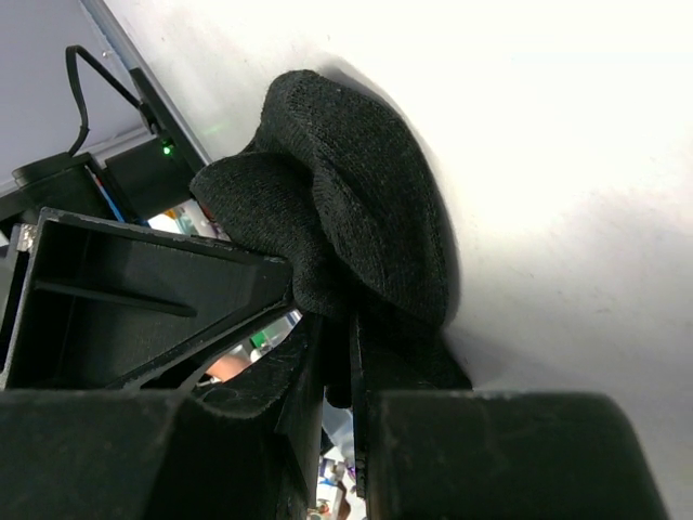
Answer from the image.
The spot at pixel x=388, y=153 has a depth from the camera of 9.7 centimetres.
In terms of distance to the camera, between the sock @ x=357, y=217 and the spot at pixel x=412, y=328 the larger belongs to the spot at pixel x=412, y=328.
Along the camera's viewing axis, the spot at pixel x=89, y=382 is 14.7 centimetres out.
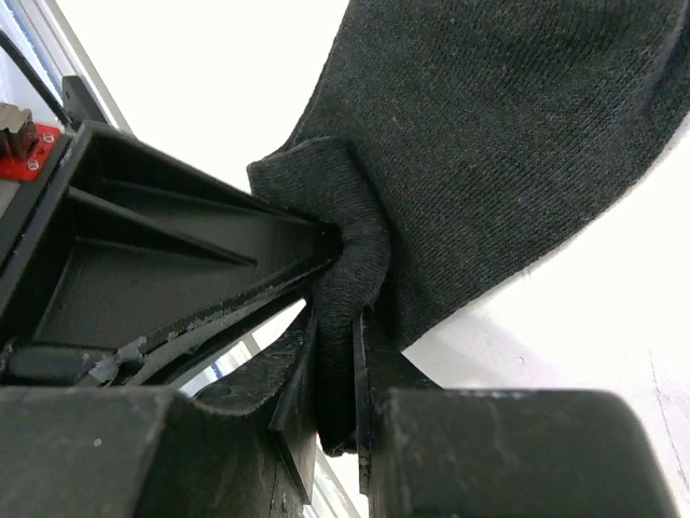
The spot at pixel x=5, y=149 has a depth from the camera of 9.8 centimetres.
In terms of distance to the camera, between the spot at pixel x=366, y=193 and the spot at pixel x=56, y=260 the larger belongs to the spot at pixel x=366, y=193.
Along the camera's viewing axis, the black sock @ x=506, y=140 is 10.0 centimetres out.
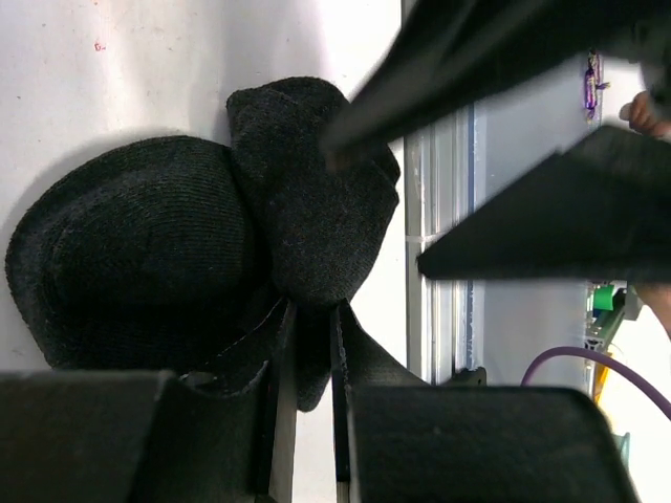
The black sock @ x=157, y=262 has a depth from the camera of 10.9 centimetres.
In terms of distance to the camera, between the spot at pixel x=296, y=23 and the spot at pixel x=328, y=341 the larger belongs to the spot at pixel x=296, y=23.
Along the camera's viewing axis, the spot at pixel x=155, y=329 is 11.5 centimetres out.
